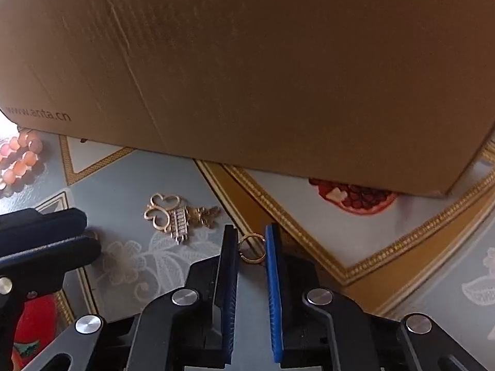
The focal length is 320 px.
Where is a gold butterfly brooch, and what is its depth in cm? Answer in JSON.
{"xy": [176, 214], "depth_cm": 14.5}
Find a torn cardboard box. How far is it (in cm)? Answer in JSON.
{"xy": [274, 51], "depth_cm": 9.5}
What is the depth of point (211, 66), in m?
0.106
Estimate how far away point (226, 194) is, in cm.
14.9
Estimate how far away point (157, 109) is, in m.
0.135
